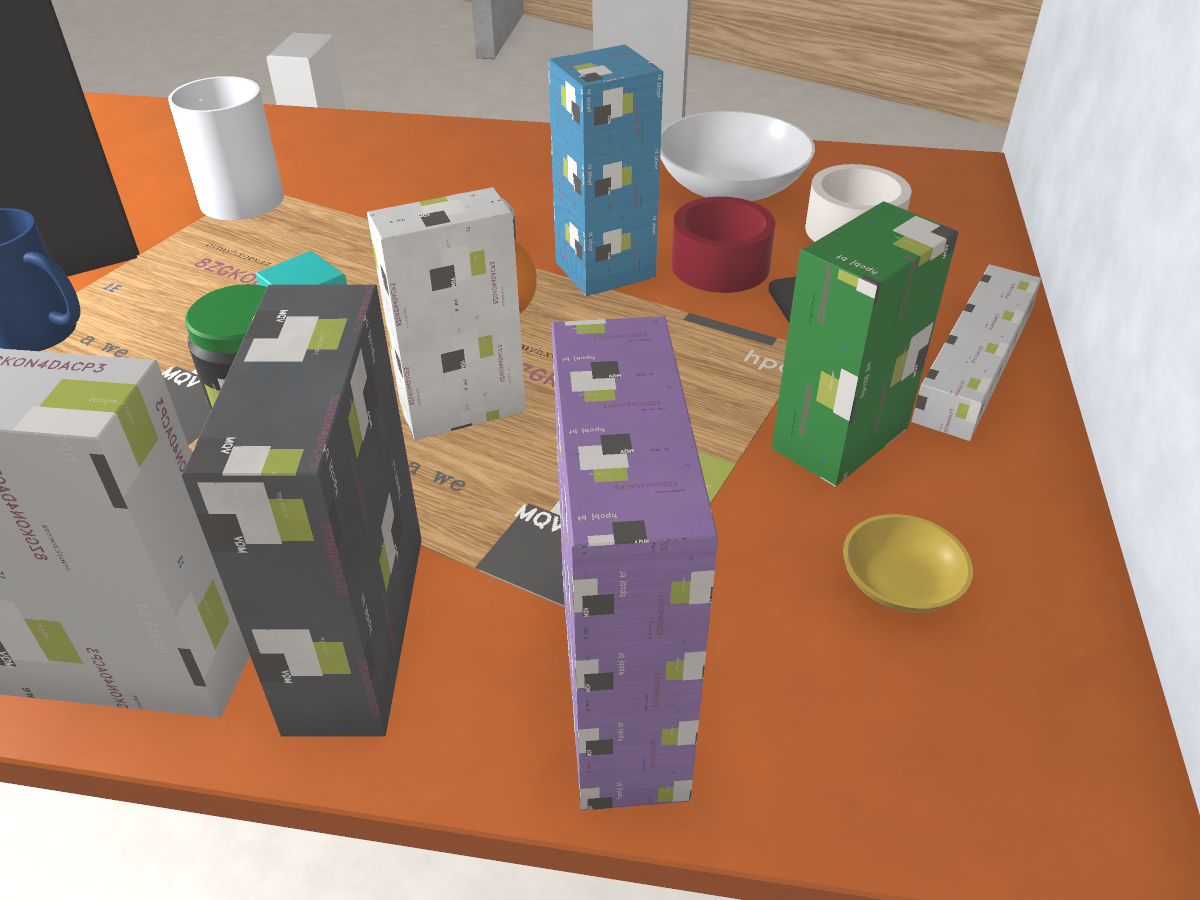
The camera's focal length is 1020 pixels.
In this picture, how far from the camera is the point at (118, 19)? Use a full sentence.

The point at (118, 19) lies at roughly 376.2 cm from the camera.

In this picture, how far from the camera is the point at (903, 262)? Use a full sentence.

The point at (903, 262) lies at roughly 64.3 cm from the camera.

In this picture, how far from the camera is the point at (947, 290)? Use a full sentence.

The point at (947, 290) lies at roughly 93.2 cm from the camera.

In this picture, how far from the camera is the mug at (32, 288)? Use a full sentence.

The mug at (32, 288) lies at roughly 83.6 cm from the camera.

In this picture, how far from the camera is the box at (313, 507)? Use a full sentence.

The box at (313, 507) lies at roughly 46.0 cm from the camera.

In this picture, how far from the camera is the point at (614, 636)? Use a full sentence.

The point at (614, 636) lies at roughly 45.1 cm from the camera.

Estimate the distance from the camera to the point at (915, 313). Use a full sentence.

The point at (915, 313) has a depth from the camera of 68.8 cm.

